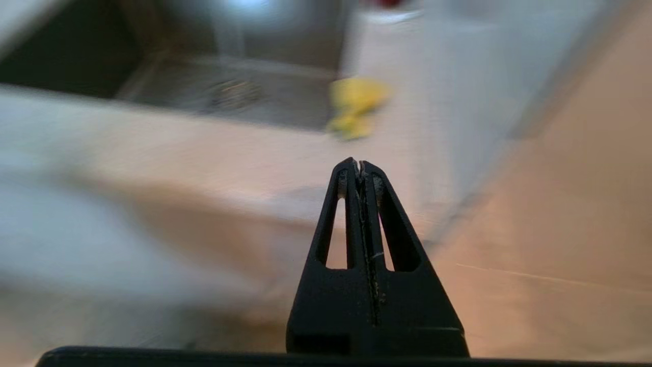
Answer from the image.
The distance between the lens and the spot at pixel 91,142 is 36.1 cm.
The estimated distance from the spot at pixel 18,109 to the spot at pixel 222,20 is 42.8 cm.
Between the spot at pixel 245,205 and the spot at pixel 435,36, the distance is 33.0 cm.
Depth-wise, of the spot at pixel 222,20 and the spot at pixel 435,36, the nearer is the spot at pixel 435,36.
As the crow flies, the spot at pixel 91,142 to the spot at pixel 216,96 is 37.7 cm.
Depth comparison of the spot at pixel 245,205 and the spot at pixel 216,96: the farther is the spot at pixel 216,96.
